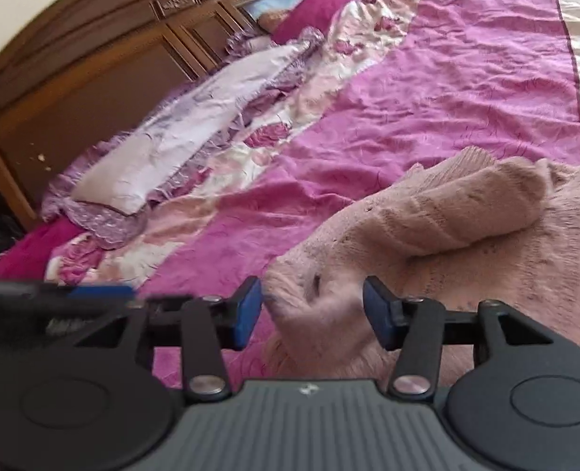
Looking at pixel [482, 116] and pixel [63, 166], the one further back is pixel [63, 166].
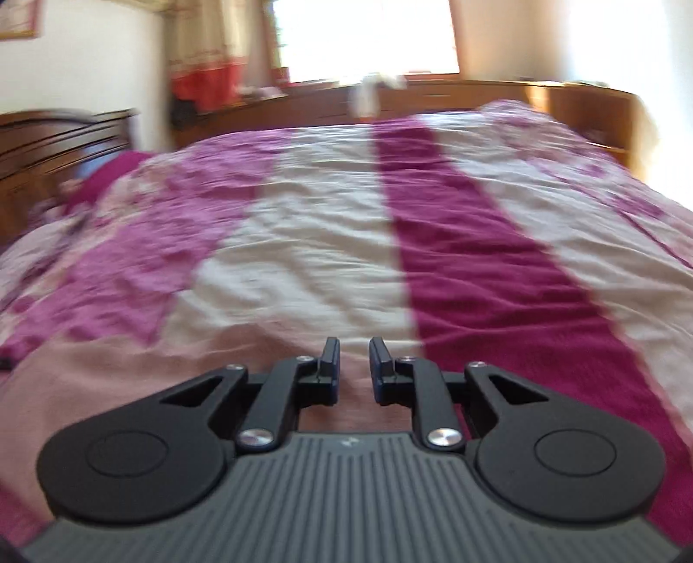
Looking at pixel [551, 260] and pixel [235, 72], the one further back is pixel [235, 72].
